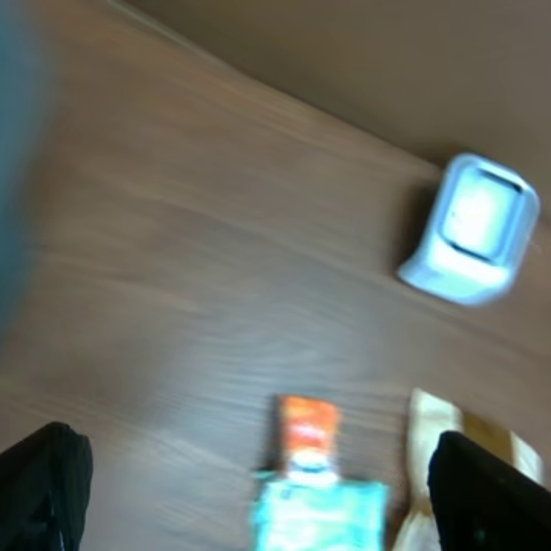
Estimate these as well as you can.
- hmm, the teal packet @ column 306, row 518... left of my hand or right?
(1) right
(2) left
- (1)
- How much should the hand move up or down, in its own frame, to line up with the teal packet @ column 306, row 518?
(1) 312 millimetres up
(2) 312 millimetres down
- (2)
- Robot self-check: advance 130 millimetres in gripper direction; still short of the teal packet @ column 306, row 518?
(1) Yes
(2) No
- (1)
